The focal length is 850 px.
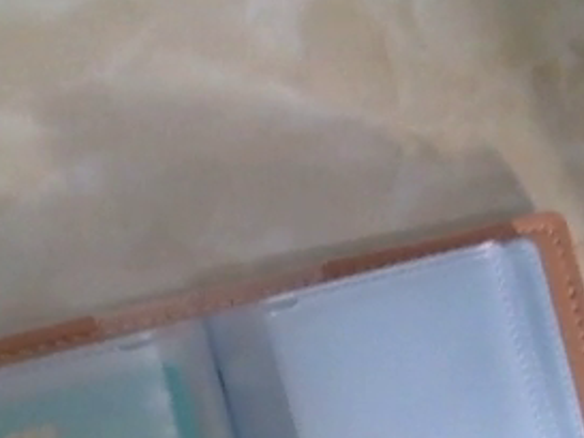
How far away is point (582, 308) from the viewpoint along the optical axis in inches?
7.02

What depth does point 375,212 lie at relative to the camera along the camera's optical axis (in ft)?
0.555

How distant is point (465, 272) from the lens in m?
0.164

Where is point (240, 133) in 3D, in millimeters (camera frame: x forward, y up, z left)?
(161, 16, 10)

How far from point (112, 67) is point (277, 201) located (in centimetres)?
3.9

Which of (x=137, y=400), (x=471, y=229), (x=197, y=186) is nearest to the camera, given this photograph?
(x=137, y=400)

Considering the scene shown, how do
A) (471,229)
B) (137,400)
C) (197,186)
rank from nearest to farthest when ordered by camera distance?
(137,400) < (197,186) < (471,229)

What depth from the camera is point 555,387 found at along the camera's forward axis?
0.168 metres

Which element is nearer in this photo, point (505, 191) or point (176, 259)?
point (176, 259)

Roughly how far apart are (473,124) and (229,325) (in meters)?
0.073

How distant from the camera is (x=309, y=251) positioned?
0.162 metres

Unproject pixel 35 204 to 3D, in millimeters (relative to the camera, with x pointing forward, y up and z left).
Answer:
(143, 3, 44)

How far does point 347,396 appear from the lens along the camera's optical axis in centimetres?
14.8

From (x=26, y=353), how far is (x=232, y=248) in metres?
0.042

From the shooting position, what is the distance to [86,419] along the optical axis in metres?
0.130

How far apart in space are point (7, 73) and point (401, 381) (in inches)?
3.47

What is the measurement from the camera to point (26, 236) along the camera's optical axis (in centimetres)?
14.1

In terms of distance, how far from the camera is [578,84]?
19.7 centimetres

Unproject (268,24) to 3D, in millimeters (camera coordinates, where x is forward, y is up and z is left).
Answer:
(168, 37, 5)

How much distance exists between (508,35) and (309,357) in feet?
0.293

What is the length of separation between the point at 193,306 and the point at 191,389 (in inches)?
0.68

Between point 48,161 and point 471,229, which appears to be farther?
point 471,229
